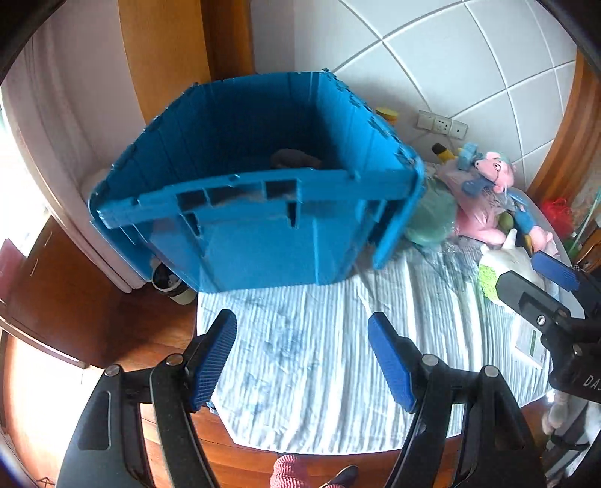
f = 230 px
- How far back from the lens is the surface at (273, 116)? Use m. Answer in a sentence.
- Looking through the camera, the surface at (273, 116) is about 0.644 m away.
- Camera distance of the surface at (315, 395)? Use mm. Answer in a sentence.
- From the lens, the surface at (315, 395) is about 348 mm away.
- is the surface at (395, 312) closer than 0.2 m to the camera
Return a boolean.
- False
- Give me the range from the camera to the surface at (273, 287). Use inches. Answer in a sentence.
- In camera coordinates, the surface at (273, 287) has a depth of 18.6 in.
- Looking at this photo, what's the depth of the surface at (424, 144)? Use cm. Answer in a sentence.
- In camera coordinates, the surface at (424, 144) has a depth of 80.9 cm.
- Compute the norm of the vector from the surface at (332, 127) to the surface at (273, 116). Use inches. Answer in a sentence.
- A string stretched from the surface at (332, 127) to the surface at (273, 116) would measure 10.4 in.
